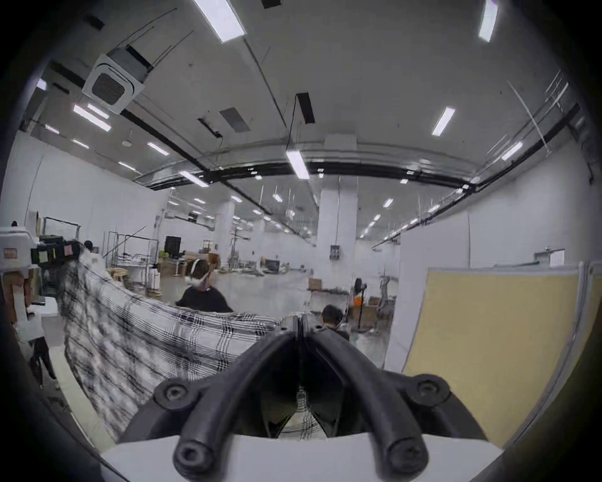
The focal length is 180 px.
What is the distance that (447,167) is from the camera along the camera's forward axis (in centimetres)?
355.1

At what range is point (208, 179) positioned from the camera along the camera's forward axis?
4.923 metres

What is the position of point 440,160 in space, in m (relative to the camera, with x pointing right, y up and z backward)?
(5.012, 2.897, -4.691)

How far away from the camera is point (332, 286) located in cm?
433.5

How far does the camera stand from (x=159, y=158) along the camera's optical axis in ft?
20.400

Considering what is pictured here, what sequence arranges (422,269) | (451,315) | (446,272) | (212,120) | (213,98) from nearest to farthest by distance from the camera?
(451,315) → (446,272) → (422,269) → (213,98) → (212,120)

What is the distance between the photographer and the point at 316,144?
5.449 metres

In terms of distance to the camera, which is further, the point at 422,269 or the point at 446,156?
the point at 446,156

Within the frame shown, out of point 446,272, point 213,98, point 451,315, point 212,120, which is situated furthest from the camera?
point 212,120

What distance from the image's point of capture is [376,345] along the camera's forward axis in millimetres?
2645

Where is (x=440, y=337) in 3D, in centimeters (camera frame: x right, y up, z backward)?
(73.0, -50.4, -65.2)

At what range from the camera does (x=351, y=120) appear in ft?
13.736

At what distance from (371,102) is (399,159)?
1671mm

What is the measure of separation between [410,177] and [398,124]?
5.817 ft

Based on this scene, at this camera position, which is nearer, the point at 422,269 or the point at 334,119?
the point at 422,269

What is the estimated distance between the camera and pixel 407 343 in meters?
1.377

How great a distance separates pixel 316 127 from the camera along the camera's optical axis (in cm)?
467.4

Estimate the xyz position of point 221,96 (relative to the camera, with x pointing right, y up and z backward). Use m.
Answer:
(-2.115, 3.816, -3.370)

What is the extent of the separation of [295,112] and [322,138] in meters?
1.363

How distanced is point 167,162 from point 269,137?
565.6 centimetres

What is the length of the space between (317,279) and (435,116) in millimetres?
5528

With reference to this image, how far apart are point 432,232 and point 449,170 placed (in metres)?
4.134

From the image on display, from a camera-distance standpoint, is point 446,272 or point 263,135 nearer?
point 446,272
